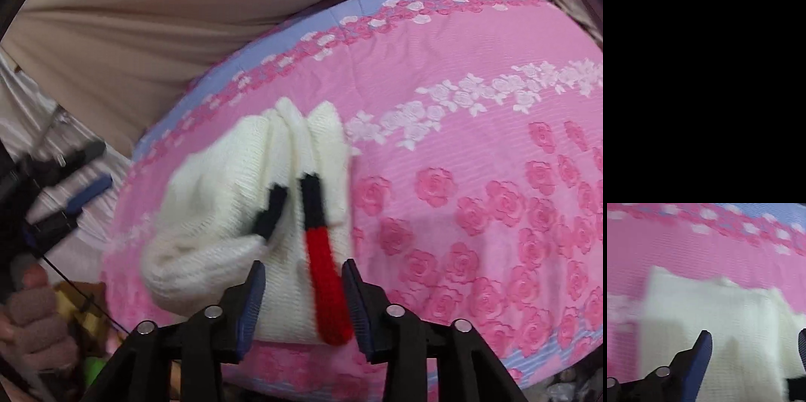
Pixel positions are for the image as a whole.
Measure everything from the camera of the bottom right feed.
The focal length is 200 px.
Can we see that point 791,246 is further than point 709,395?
Yes

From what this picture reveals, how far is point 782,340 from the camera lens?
0.858ft

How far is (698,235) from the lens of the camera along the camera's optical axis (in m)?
0.39

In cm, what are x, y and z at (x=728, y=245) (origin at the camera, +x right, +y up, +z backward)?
(4.3, 11.8, -39.2)

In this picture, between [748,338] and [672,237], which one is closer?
[748,338]

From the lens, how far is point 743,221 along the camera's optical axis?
1.444ft

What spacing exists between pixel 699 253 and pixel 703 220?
9.9 centimetres

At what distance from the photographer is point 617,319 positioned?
0.907ft

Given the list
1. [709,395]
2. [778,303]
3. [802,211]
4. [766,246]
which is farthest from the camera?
[802,211]

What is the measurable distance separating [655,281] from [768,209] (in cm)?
40.0

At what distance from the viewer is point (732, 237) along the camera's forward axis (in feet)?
1.33

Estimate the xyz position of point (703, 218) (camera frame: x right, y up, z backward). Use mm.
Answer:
(-12, 186, -416)

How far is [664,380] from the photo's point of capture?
79 millimetres

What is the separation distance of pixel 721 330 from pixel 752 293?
3.17 inches

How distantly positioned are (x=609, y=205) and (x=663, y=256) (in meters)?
0.21

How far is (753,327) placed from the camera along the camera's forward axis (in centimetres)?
24.9

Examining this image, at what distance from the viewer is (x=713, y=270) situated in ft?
1.16
